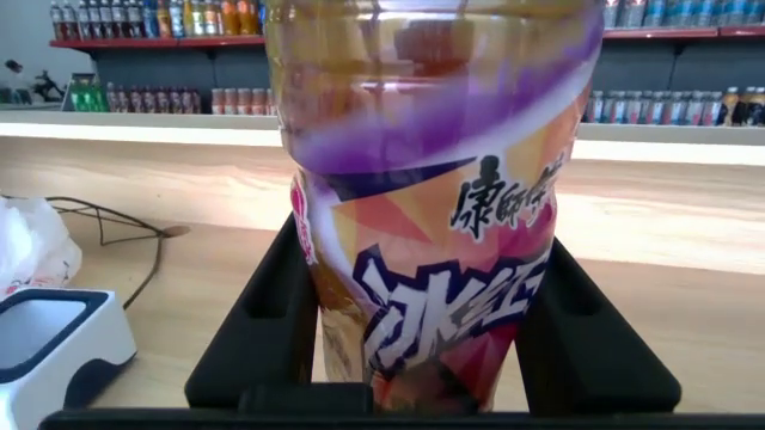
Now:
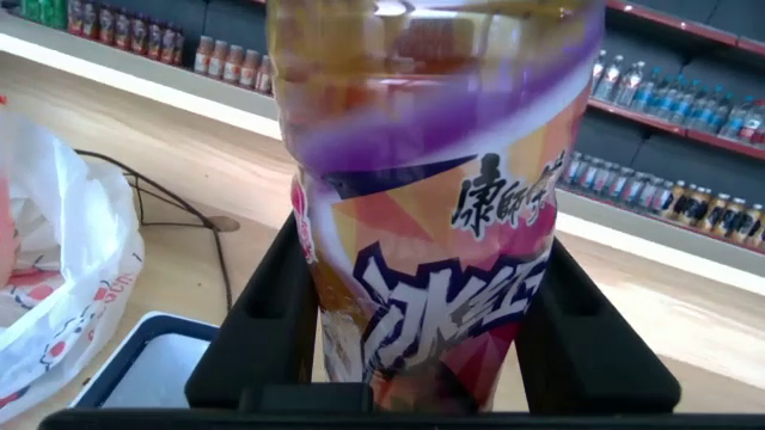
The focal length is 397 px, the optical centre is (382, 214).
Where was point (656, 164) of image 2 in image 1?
[698, 78]
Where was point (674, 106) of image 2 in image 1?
[696, 9]
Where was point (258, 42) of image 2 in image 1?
[262, 81]
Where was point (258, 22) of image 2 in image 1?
[261, 66]
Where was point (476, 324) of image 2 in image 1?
on the gripper
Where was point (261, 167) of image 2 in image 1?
[195, 176]
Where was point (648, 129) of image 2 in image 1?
[678, 42]
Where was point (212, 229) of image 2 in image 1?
[159, 237]
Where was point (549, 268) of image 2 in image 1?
on the gripper
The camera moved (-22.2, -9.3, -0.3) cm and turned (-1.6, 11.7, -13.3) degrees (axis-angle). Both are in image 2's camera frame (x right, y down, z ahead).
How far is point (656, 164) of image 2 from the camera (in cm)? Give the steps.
In image 1: (698, 78)
Lens distortion: small
Corrected for the turn = (698, 78) rotated by (1.6, -11.7, 13.3) degrees = (605, 143)
Parallax in x = 605 - 656 = -51 px
Pixels from centre = 605 - 382 = 223 px
Depth = (focal length * move right - pixels from centre * move ahead) / parallax = (397 * (-22.2) - 223 * (-0.3)) / (-51) = (-8813.4 - (-66.9)) / (-51) = -8746.5 / (-51) = 171.5 cm
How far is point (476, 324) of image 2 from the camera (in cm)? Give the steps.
In image 1: it moves with the camera, so can't triangulate
Depth by eye ~ 8.1 cm
